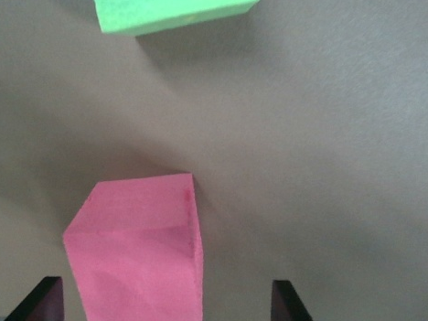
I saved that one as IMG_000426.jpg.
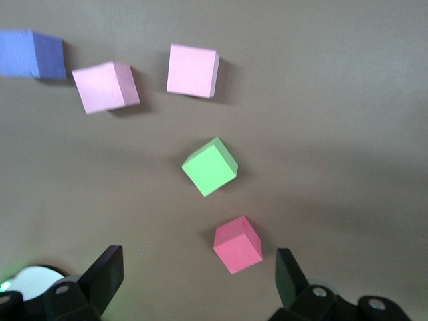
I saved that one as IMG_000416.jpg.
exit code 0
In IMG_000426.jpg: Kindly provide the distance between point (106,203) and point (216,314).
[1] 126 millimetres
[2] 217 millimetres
[1]
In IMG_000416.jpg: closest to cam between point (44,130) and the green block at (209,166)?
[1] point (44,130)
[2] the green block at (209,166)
[2]
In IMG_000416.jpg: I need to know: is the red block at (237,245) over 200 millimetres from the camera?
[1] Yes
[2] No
[1]
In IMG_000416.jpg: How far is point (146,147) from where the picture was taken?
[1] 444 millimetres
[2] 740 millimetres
[1]
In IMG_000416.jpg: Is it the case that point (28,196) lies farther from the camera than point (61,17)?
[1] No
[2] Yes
[2]
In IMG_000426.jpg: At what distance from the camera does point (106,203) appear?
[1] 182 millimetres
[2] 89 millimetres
[1]
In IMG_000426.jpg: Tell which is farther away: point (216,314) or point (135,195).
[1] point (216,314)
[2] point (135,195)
[1]
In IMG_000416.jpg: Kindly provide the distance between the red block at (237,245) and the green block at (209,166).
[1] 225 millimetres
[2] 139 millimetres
[2]
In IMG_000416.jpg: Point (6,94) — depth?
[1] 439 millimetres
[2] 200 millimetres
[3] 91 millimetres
[1]
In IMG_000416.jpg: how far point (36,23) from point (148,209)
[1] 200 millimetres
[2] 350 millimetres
[2]
